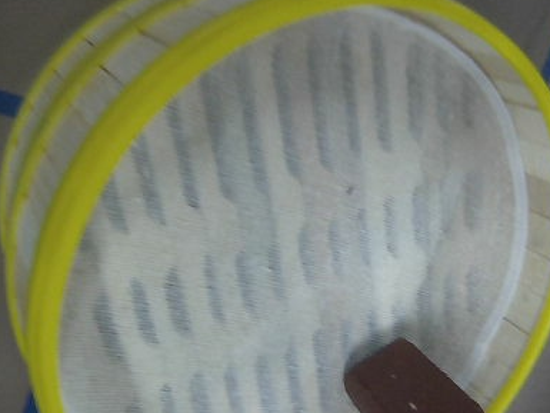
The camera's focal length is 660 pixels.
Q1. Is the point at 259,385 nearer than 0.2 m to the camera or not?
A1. No.

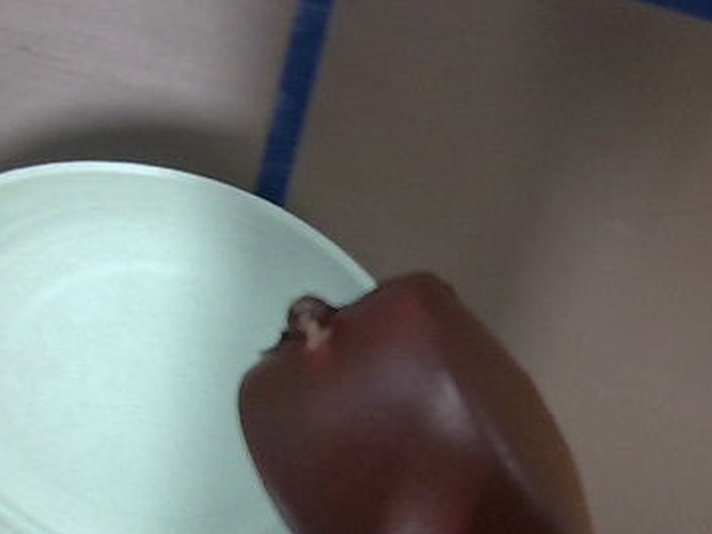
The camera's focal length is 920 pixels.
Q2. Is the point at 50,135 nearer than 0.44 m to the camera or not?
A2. Yes.

